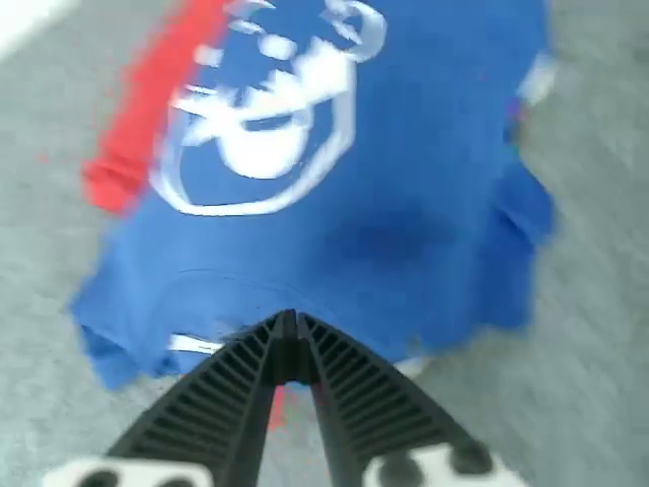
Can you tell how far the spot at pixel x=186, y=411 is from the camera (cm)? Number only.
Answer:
9.0
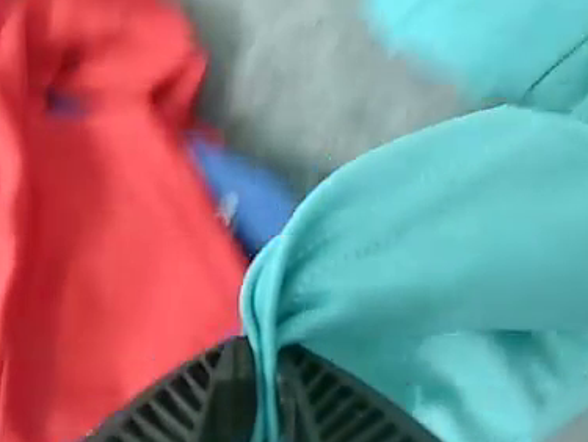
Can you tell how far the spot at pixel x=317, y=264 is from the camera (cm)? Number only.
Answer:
14.3
